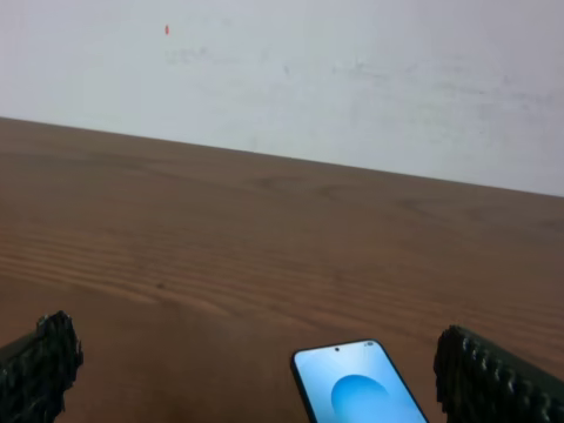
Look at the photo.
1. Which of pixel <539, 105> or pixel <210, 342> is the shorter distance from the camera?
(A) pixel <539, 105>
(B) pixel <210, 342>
B
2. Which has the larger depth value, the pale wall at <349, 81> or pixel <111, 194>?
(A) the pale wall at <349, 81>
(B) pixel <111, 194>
A
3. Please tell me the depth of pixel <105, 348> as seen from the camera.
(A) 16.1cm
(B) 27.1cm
B
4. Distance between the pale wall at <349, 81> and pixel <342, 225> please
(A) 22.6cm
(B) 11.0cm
A
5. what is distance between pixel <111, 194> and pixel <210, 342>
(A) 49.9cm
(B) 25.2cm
B
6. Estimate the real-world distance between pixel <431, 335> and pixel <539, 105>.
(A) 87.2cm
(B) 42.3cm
B
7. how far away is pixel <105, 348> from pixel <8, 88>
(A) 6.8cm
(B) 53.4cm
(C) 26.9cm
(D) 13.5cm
B
